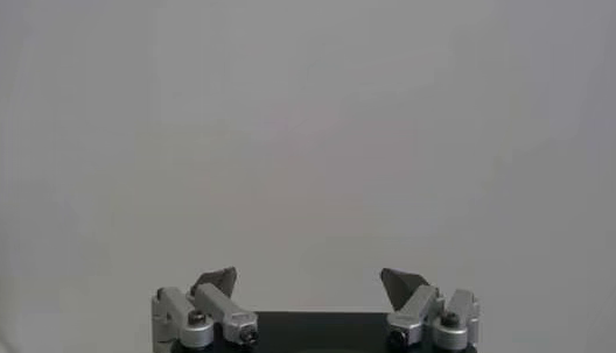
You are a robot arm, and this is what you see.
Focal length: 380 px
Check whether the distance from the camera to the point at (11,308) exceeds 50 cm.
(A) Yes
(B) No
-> A
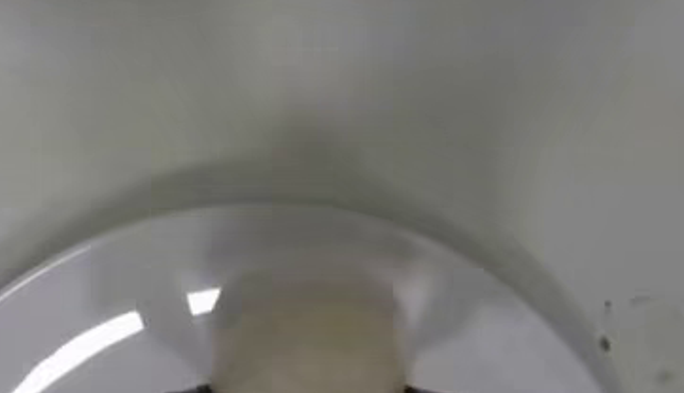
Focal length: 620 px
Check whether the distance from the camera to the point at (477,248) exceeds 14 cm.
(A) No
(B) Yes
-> B
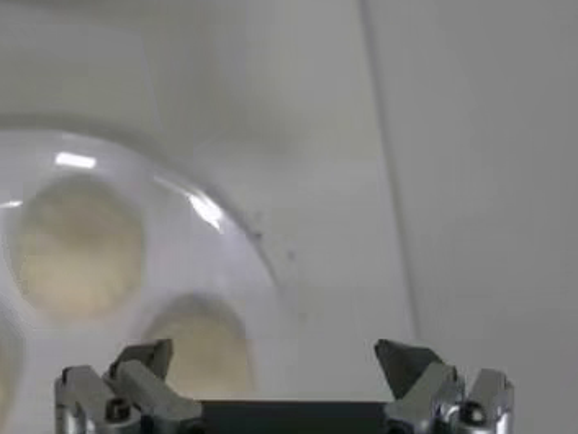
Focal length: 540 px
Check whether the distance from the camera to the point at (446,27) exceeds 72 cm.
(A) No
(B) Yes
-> A
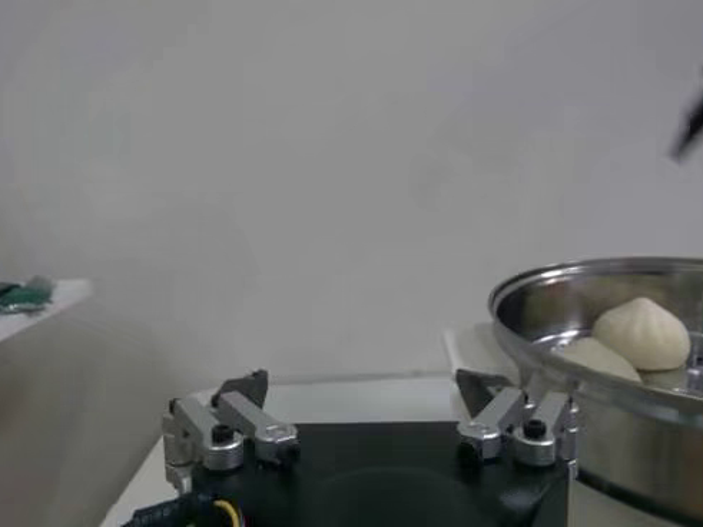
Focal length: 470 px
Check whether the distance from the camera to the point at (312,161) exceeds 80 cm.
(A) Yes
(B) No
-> B
